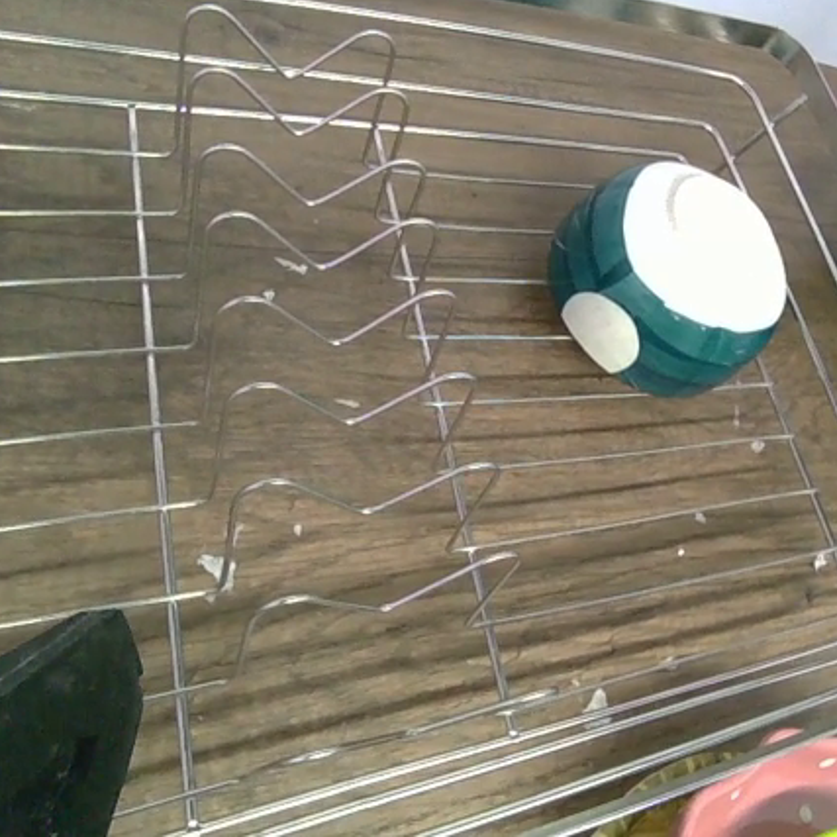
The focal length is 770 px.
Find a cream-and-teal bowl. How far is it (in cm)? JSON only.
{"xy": [665, 259], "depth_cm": 32.9}
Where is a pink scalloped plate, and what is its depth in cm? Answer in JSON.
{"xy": [804, 792], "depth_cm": 30.0}
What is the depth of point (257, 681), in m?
0.274
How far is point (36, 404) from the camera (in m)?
0.284
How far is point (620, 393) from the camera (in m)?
0.395
